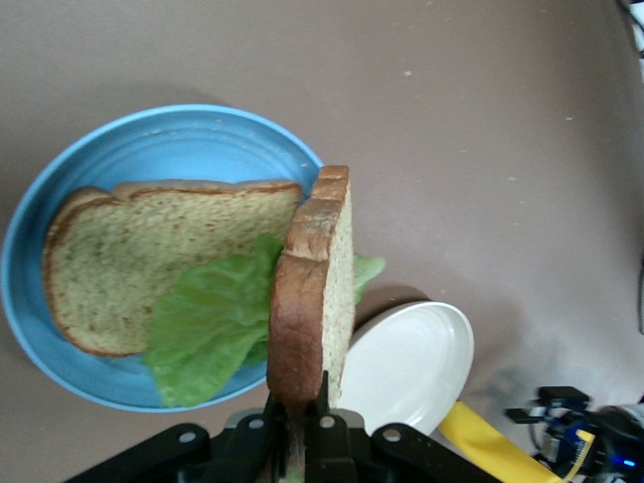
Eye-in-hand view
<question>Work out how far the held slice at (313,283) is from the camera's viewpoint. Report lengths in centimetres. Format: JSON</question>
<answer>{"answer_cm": 13.4}</answer>
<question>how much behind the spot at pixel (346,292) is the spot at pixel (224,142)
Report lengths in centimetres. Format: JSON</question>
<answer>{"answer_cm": 4.5}</answer>
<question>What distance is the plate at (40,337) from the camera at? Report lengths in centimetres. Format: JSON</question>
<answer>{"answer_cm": 21.1}</answer>
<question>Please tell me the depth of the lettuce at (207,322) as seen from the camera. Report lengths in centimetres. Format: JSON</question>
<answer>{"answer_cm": 20.4}</answer>
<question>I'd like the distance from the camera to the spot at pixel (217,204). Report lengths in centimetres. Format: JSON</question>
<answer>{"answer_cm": 22.3}</answer>
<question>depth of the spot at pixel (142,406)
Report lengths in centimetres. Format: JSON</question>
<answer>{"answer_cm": 24.4}</answer>
